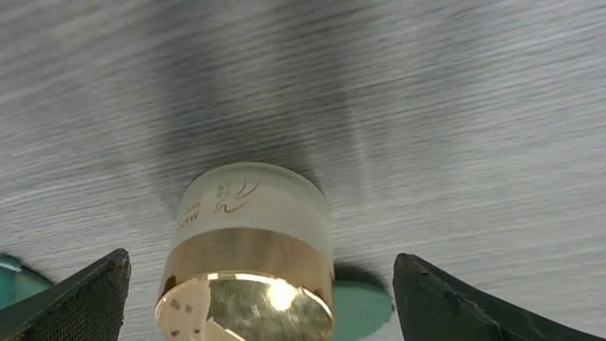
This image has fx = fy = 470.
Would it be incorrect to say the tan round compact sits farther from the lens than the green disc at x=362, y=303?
yes
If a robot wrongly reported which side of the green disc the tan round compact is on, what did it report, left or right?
right
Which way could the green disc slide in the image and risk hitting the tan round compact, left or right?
left
